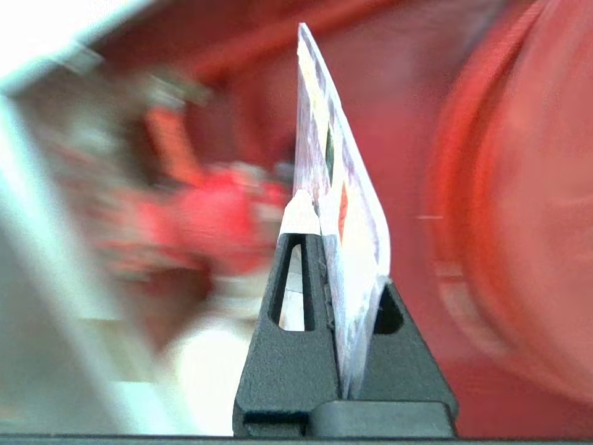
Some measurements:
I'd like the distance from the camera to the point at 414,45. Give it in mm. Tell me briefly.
The camera is 378 mm from the point at 414,45.
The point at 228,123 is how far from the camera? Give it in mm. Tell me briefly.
453 mm or so.
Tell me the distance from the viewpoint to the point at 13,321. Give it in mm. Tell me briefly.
Roughly 502 mm.
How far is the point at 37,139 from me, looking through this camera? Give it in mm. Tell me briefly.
That's 413 mm.
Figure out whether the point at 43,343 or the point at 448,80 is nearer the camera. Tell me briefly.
The point at 448,80 is closer to the camera.
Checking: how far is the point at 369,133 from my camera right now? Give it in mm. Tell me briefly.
Roughly 425 mm from the viewpoint.
